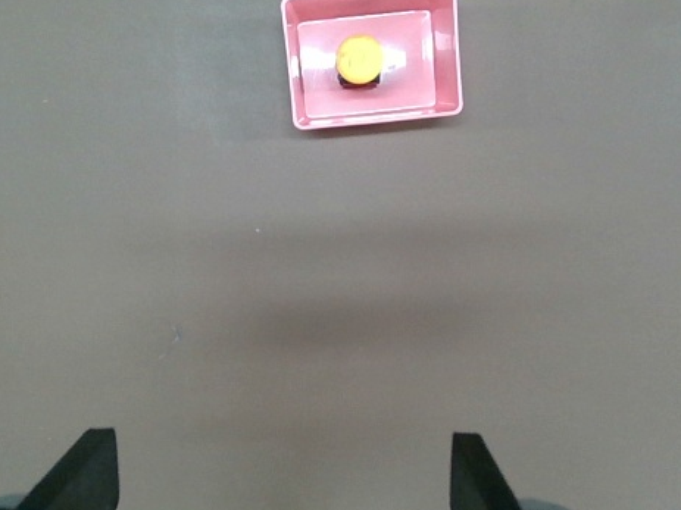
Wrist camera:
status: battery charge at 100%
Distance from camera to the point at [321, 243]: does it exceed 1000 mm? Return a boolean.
False

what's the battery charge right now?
100%

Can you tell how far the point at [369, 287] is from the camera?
584 mm

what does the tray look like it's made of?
it looks like shiny plastic.

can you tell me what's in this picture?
a small pink tray holding a round yellow-topped object with a dark base sits on a plain greyish-brown surface, with two dark gripper fingers at the bottom edge.

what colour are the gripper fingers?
they're very dark, close to black.

